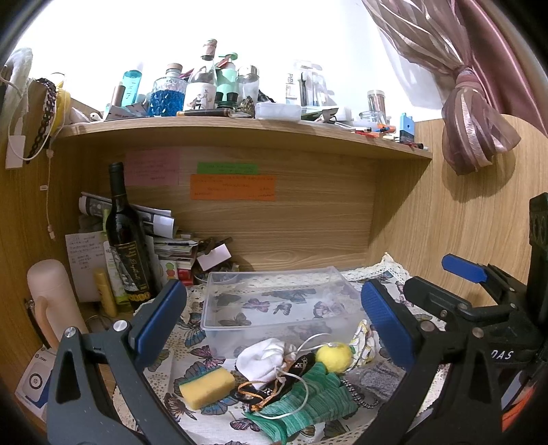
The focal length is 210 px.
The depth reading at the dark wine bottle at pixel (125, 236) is 28 centimeters.
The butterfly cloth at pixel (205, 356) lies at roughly 26 centimeters from the camera.
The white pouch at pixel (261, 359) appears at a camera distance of 20 centimeters.
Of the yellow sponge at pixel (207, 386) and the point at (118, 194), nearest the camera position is the yellow sponge at pixel (207, 386).
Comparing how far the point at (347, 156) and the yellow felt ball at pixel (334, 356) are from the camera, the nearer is the yellow felt ball at pixel (334, 356).
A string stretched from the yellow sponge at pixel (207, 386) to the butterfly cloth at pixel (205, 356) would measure 9 centimeters.
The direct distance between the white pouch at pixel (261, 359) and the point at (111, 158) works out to 54 centimeters.
